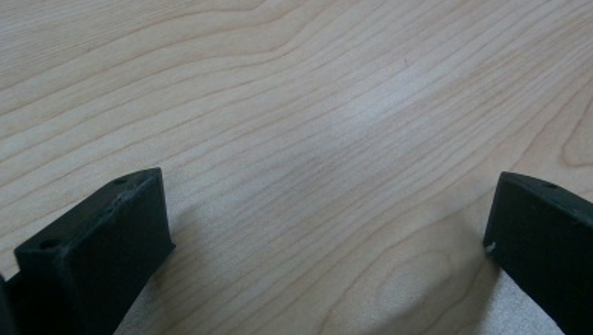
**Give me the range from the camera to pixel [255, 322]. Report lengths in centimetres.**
8.7 centimetres

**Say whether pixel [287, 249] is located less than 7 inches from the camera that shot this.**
yes

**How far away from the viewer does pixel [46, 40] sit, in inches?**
5.1 inches

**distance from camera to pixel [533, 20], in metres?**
0.136 metres

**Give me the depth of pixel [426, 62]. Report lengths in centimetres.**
12.6 centimetres

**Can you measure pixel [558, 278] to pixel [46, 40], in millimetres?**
181 millimetres

